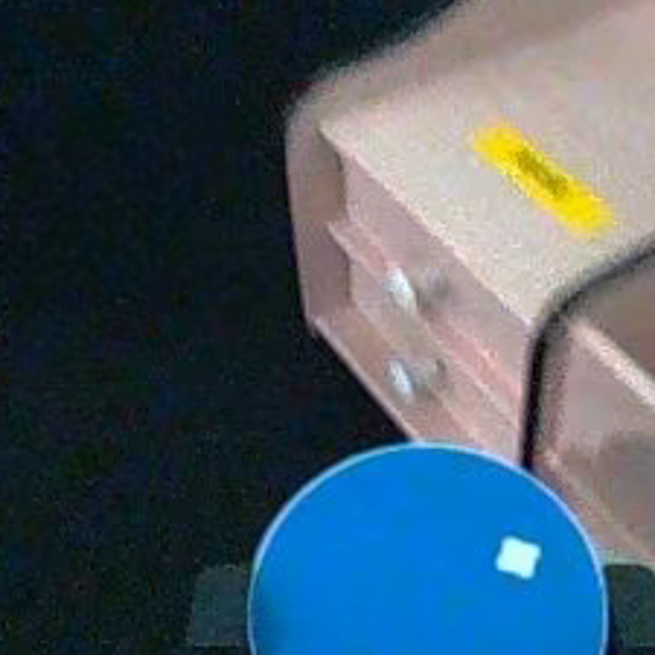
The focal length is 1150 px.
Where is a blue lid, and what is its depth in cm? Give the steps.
Pixel: (429, 595)
Opposite edges: (251, 617), (606, 617)
Size in pixels = 606 - 251 = 355 px
Physical size ≈ 4.6 cm
Depth = focal length · physical size / size in pixels = 1150 · 4.6 / 355 = 14.9 cm
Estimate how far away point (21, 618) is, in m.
0.313
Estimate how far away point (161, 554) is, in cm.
32.7
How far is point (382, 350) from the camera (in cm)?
37.0
